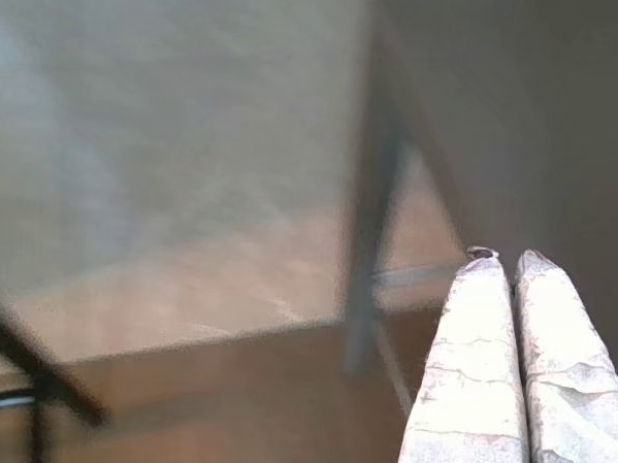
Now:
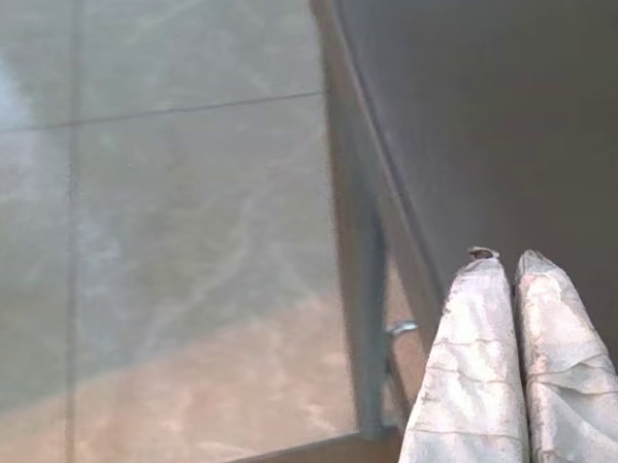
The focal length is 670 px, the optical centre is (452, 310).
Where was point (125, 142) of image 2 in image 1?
[116, 87]
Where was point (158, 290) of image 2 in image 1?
[149, 207]
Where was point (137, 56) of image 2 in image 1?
[125, 16]
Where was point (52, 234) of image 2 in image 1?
[52, 158]
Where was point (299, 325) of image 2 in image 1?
[271, 240]
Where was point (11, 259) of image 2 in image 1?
[17, 175]
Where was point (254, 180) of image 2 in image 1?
[231, 126]
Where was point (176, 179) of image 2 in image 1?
[163, 121]
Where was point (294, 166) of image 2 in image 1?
[265, 116]
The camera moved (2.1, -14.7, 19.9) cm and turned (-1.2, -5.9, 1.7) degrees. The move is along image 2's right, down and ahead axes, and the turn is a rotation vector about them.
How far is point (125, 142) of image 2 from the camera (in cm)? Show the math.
Match in image 1: (116, 87)
Lens distortion: small
Corrected for the turn = (116, 87) rotated by (1.2, 5.9, -1.7) degrees = (190, 90)
Shift in x = 190 - 125 = 65 px
Pixels from centre = 190 - 452 = -262 px
Depth = (focal length * move right - pixels from centre * move ahead) / shift = (670 * 2.1 - (-262) * 19.9) / 65 = (1407 - (-5213.8)) / 65 = 6620.8 / 65 = 101.9 cm
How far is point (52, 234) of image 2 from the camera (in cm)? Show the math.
Match in image 1: (52, 158)
Lens distortion: small
Corrected for the turn = (52, 158) rotated by (1.2, 5.9, -1.7) degrees = (135, 162)
Shift in x = 135 - 52 = 83 px
Pixels from centre = 135 - 452 = -317 px
Depth = (focal length * move right - pixels from centre * move ahead) / shift = (670 * 2.1 - (-317) * 19.9) / 83 = (1407 - (-6308.3)) / 83 = 7715.3 / 83 = 93.0 cm
